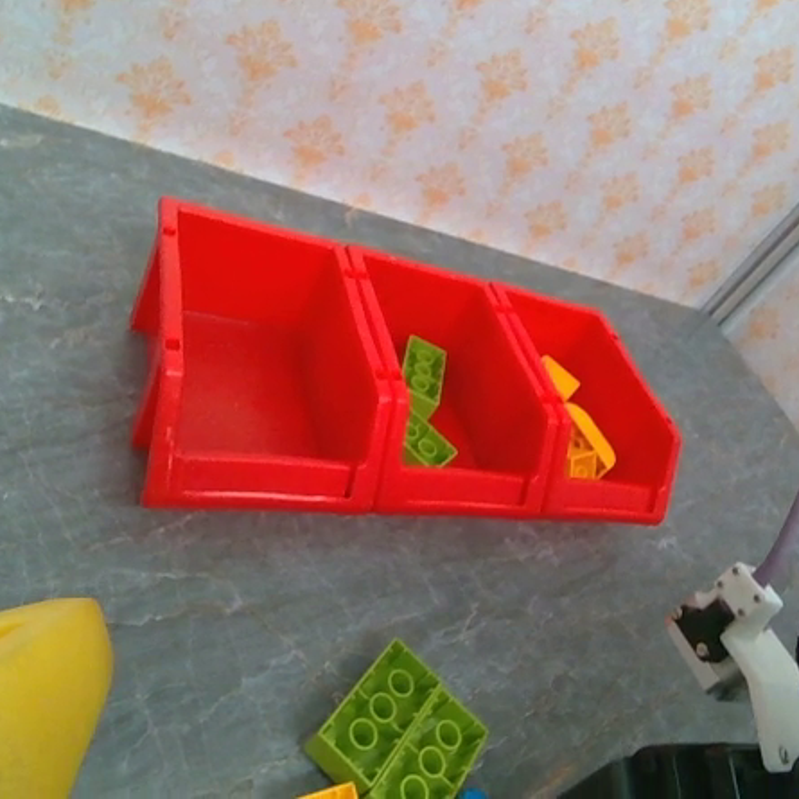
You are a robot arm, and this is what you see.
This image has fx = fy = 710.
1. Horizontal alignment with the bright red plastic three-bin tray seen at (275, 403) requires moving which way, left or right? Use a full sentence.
Measured against the claw, the bright red plastic three-bin tray seen at (275, 403) lies left.
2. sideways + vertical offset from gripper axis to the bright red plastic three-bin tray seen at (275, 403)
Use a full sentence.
Aligning the claw with the bright red plastic three-bin tray seen at (275, 403) in the gripper's own frame takes 11.0 centimeters left and 14.2 centimeters down.
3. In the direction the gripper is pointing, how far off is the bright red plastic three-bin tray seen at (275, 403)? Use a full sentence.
Projected onto the approach axis, the distance from the fingertips to the bright red plastic three-bin tray seen at (275, 403) comes to 32.2 centimeters.
